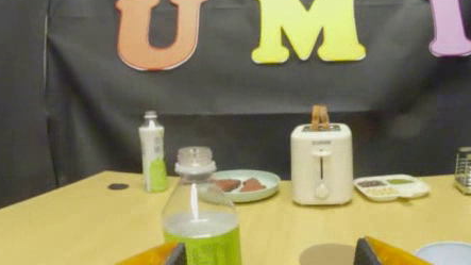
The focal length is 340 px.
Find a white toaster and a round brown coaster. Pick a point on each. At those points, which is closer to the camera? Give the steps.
White toaster: at (321, 164), depth ≈ 64.8 cm
Round brown coaster: at (327, 259), depth ≈ 40.3 cm
Depths: 40.3 < 64.8
Closer: round brown coaster
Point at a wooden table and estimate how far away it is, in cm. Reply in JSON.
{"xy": [33, 242], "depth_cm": 38.6}
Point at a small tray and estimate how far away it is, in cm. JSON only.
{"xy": [392, 187], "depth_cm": 69.3}
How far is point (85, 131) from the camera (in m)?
0.959
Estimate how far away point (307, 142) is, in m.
0.652
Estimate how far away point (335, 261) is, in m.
0.397
